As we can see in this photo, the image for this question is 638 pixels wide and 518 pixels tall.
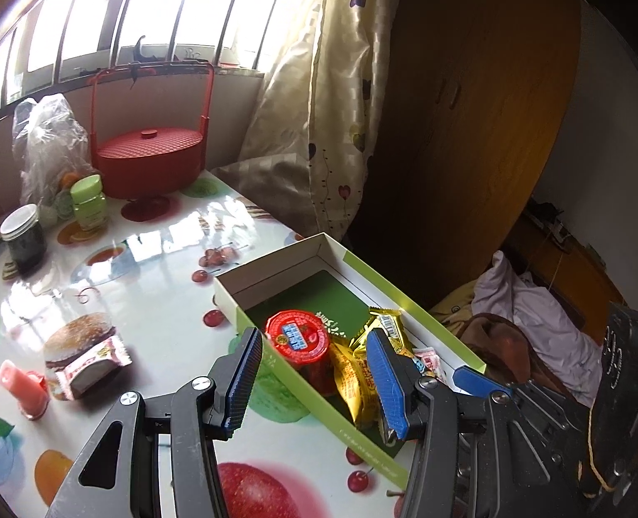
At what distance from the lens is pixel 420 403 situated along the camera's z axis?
0.070m

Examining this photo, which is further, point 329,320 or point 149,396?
point 329,320

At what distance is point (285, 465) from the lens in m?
0.137

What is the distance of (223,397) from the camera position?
6.8 cm

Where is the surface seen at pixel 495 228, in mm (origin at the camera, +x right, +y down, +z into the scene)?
(616, -112, 733)

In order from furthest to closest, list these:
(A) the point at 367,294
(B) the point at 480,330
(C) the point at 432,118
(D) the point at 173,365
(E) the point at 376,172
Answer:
(E) the point at 376,172 → (C) the point at 432,118 → (B) the point at 480,330 → (A) the point at 367,294 → (D) the point at 173,365

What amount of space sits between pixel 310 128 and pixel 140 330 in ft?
1.905

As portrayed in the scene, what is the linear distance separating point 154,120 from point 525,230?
1.458 m

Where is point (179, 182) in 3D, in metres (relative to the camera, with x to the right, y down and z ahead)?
(-0.237, -0.133, 0.375)

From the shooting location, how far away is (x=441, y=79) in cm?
62.2

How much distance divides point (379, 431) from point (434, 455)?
0.159 metres

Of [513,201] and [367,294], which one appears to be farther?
[513,201]

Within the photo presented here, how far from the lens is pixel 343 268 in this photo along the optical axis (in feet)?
0.994

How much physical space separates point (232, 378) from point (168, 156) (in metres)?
0.385

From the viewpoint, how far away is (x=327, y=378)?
19.0 centimetres

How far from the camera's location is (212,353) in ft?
0.629

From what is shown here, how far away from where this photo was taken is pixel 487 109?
0.585m

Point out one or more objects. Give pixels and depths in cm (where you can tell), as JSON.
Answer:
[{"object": "red lidded basket", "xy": [148, 152], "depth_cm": 30.9}, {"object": "green bottle", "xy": [88, 201]}, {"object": "red jelly cup", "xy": [297, 336], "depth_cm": 17.9}, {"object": "pink jelly stick", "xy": [23, 388]}, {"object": "dark jar", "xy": [23, 235]}, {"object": "clear plastic bag", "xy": [47, 135]}]
